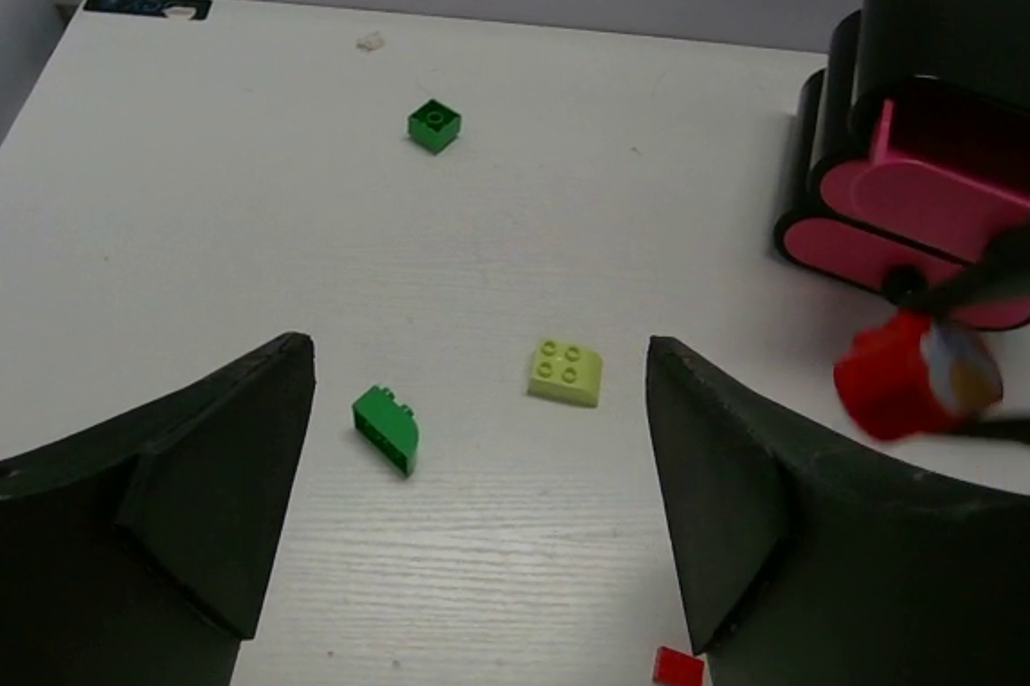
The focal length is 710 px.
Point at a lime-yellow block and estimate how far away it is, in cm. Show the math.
Location: (564, 371)
Opposite edges: (530, 365), (600, 380)
Size in pixels = sqrt((600 - 530)^2 + (380 - 365)^2) = 72 px
Physical size ≈ 4.8 cm
Distance from the camera = focal length * physical size / size in pixels = 710 * 4.8 / 72 = 47.3 cm
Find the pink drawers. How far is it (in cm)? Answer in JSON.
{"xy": [948, 171], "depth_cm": 38.6}
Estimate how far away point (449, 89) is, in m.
0.635
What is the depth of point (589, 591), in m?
0.397
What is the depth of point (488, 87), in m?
0.642
